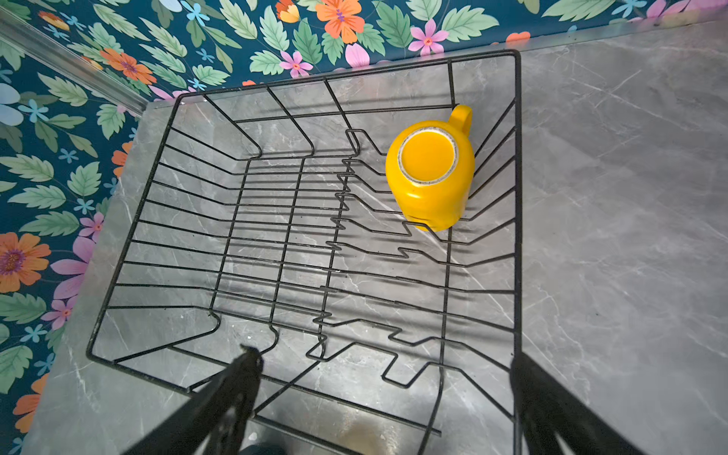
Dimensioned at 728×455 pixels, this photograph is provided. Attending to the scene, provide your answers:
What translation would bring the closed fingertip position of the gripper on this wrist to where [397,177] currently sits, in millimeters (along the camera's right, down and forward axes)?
(16, -85, 128)

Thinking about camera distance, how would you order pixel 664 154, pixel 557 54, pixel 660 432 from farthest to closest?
pixel 557 54, pixel 664 154, pixel 660 432

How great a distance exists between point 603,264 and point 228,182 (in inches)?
21.86

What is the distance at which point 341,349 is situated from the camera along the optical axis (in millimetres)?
322

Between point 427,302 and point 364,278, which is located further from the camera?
point 364,278

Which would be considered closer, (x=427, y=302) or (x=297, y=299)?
(x=427, y=302)

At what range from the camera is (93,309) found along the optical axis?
485mm

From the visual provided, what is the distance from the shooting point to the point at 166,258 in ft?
1.506

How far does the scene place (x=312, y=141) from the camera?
42.5 centimetres

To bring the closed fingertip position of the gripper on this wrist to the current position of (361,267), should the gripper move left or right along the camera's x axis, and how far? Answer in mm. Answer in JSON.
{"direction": "left", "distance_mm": 24}

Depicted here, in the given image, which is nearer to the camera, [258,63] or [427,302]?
[427,302]

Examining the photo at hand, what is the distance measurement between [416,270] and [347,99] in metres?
0.290

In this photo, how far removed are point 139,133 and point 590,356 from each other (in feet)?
2.930

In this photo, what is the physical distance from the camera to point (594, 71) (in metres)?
0.320

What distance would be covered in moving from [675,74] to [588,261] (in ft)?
0.763

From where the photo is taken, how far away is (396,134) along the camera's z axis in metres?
0.381

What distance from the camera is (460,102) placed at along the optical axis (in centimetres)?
36.3

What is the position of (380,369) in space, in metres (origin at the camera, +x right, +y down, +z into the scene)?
(0.000, 0.167, 0.304)

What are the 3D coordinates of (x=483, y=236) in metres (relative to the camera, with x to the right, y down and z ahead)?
(0.122, 0.020, 0.306)

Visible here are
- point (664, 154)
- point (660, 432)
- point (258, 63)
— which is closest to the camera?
point (660, 432)

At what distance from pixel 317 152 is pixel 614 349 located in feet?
1.412

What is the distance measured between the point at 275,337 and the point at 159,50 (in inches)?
21.57

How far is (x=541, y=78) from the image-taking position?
0.337 meters

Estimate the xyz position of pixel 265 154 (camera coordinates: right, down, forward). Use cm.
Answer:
(-20.5, -10.8, 45.0)

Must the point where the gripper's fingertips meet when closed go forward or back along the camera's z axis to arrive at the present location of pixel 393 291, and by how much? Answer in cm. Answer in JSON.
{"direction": "forward", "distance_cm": 22.6}

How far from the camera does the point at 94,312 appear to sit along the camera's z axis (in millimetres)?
482

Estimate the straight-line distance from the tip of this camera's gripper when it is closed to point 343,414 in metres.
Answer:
0.271
